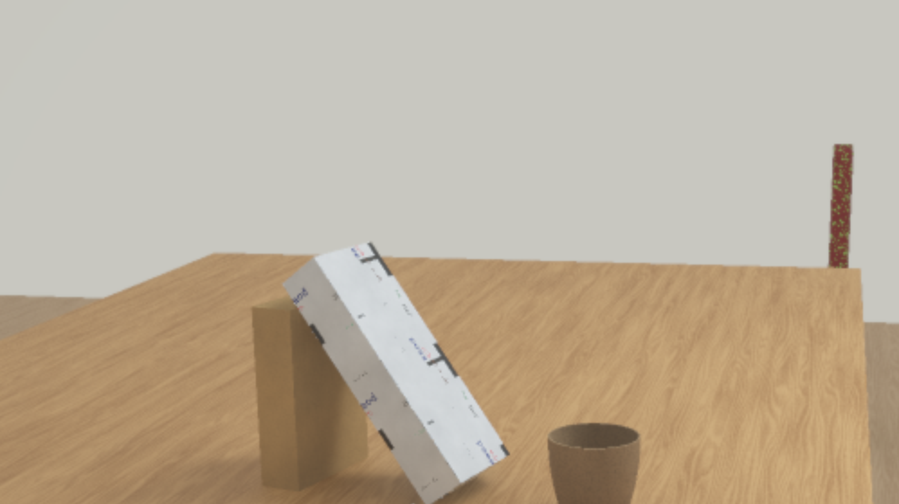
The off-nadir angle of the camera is 81 degrees.
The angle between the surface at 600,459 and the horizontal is 87 degrees.
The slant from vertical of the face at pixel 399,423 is 0 degrees.
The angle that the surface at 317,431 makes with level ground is 90 degrees.
